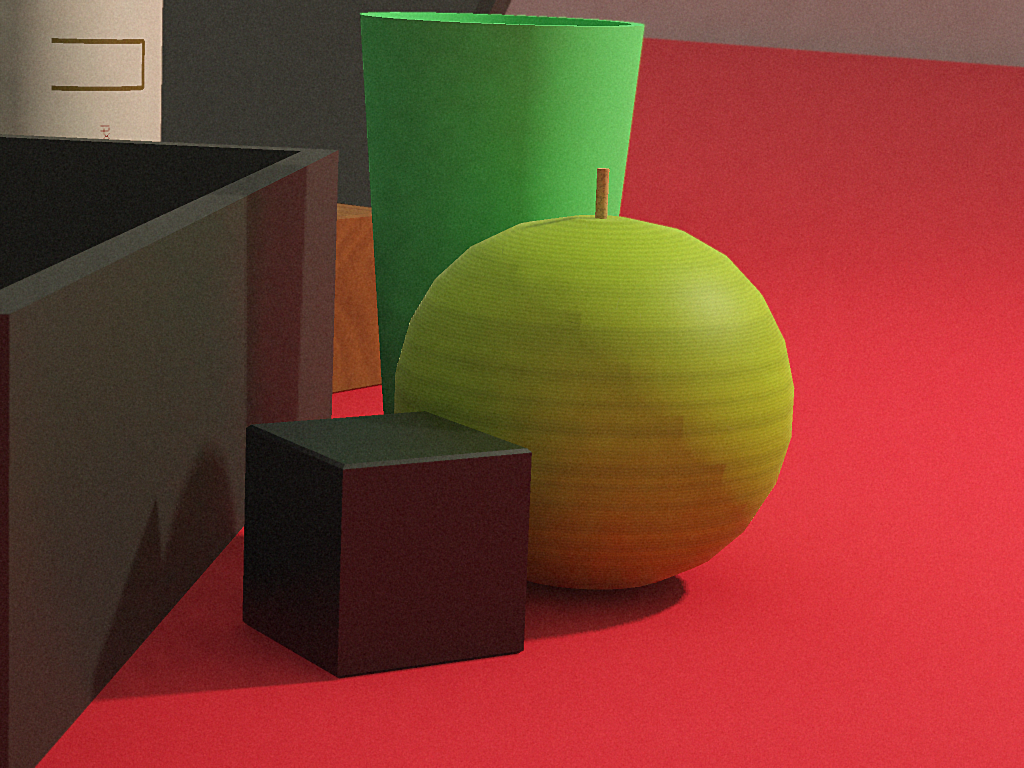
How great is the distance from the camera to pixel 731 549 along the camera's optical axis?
0.55m

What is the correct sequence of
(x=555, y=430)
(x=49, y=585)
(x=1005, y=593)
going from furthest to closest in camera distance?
(x=1005, y=593) > (x=555, y=430) > (x=49, y=585)

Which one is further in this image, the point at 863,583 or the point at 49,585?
the point at 863,583

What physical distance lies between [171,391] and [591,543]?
8.7cm

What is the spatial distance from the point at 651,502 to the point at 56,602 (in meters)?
0.13

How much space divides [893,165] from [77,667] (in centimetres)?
120.1

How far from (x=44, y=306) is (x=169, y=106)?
0.77 meters

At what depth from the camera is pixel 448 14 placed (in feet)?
1.95

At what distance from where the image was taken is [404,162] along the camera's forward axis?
0.55 metres

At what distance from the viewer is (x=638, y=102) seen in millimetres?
2075

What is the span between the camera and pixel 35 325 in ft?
1.24

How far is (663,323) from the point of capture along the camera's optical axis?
1.565ft

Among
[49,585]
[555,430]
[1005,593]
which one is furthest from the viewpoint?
[1005,593]

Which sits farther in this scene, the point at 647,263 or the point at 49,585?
the point at 647,263

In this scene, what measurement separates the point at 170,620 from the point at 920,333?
45.4 centimetres

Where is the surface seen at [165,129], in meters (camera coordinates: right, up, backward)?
(-0.159, 0.117, -1.129)

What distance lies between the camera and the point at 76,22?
0.70m

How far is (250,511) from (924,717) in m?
0.13

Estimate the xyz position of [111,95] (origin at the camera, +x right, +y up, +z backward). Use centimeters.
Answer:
(-11.6, 8.3, -71.0)

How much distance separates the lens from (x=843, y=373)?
0.79m

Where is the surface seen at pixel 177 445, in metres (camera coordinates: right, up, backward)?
(-0.065, -0.012, -0.482)

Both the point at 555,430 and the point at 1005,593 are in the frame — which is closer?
the point at 555,430

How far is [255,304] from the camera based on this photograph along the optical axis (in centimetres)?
55.4
